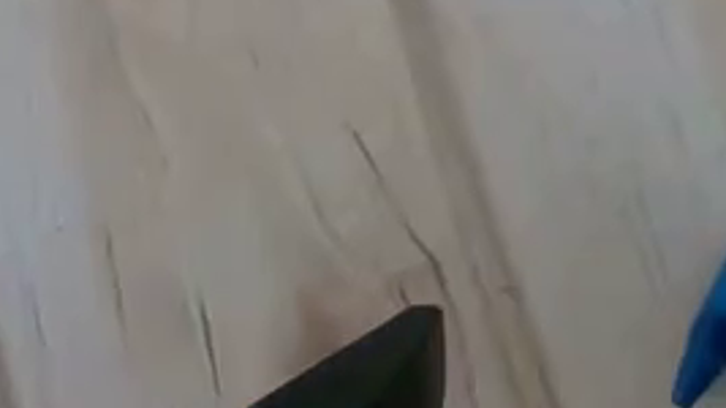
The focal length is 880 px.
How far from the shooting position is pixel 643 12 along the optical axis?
12.8 centimetres

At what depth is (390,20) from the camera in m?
0.14

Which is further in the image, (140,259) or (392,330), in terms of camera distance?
(140,259)

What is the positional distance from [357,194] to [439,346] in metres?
0.04

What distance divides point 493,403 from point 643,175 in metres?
0.04

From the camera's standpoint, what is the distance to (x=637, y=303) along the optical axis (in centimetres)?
12.6

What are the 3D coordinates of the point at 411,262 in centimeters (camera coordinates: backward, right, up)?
(-13.7, 0.8, -0.9)

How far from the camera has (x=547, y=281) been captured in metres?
0.13

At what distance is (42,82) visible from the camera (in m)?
0.16

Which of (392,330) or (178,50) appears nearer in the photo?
(392,330)

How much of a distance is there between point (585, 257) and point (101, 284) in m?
0.08

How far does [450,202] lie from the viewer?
0.14m

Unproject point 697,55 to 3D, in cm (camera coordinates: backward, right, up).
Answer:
(-12.6, 5.0, 2.2)

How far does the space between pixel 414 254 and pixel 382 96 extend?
25mm

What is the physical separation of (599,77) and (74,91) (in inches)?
3.32

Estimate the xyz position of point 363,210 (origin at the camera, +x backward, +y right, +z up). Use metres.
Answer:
(-0.140, 0.001, -0.001)

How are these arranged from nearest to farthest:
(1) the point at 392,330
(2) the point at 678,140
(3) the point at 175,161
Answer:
(1) the point at 392,330 < (2) the point at 678,140 < (3) the point at 175,161

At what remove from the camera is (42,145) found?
156 millimetres

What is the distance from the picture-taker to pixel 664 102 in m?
0.13

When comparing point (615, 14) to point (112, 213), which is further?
point (112, 213)

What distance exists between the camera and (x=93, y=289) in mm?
152

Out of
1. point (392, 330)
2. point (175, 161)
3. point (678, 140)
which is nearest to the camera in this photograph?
point (392, 330)
